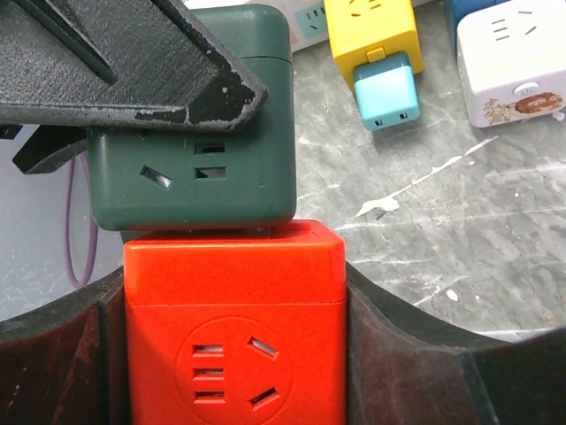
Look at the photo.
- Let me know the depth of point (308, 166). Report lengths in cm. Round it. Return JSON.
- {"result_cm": 34}
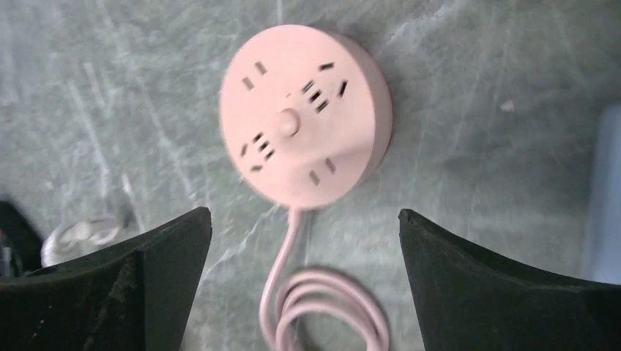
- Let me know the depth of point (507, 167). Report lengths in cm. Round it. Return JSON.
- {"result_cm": 16}
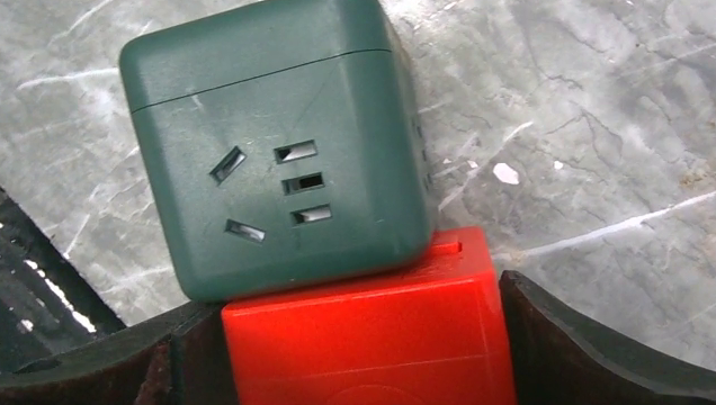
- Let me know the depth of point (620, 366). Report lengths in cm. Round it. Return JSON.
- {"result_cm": 7}
